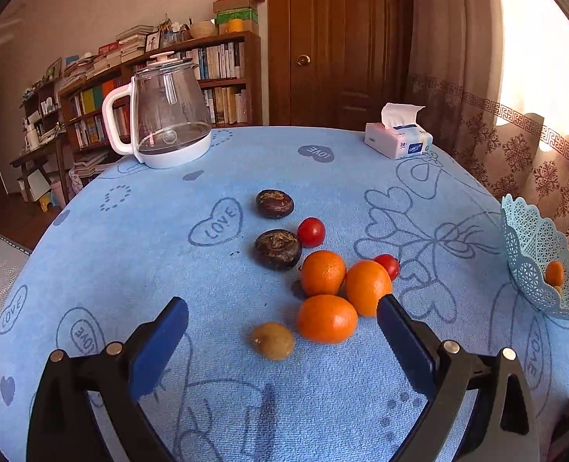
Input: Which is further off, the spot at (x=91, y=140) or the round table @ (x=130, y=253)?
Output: The spot at (x=91, y=140)
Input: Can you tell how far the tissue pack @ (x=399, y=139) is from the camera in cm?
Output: 37.3 cm
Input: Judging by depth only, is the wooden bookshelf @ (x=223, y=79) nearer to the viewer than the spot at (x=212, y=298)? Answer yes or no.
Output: No
